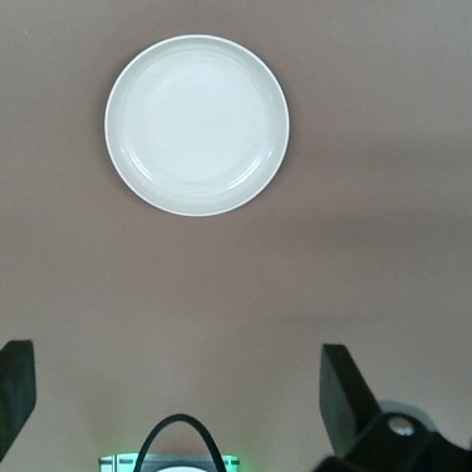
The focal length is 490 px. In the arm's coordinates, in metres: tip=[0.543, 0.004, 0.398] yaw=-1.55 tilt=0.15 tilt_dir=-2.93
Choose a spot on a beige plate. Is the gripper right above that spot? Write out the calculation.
Beige plate: at (197, 124)
Where the gripper would land: (190, 139)
Error right in the image ≈ 0.008 m
Error up in the image ≈ 0.017 m
Image right, in the arm's axes = (cos(yaw), sin(yaw)) = (cos(-1.55), sin(-1.55)) = (0.021, -1.000)
Image up, in the arm's axes = (-sin(yaw), cos(yaw)) = (1.000, 0.021)
Move = error right × image right + error up × image up = 0.008 × (0.021, -1.000) + 0.017 × (1.000, 0.021) = (0.017, -0.008) m
New position = tip + move = (0.543, 0.004) + (0.017, -0.008) = (0.560, -0.004) m
Length of the move = √(0.017² + (-0.008)²) = 0.019 m
Lined up (within 0.02 m)? 0.019 < 0.02, so yes
